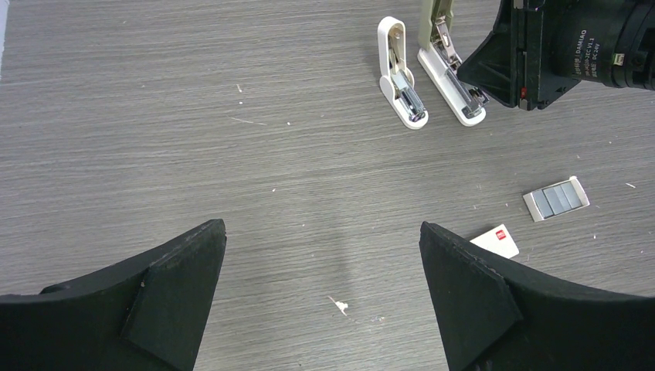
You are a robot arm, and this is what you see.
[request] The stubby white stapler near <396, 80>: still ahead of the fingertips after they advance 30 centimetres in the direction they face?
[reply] no
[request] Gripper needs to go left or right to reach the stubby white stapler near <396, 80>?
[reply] right
